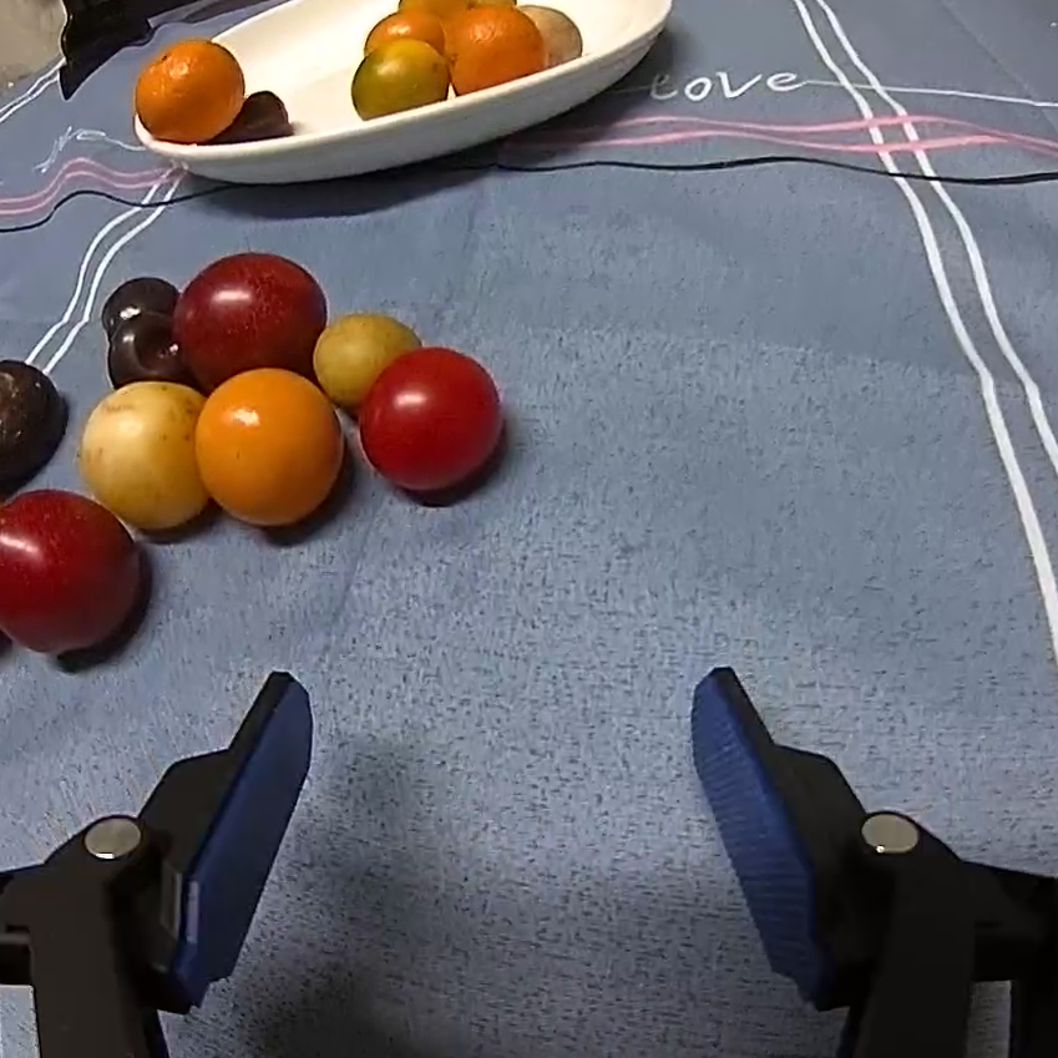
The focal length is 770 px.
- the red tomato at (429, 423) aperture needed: 3 centimeters.
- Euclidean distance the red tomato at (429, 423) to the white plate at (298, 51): 33 centimeters.
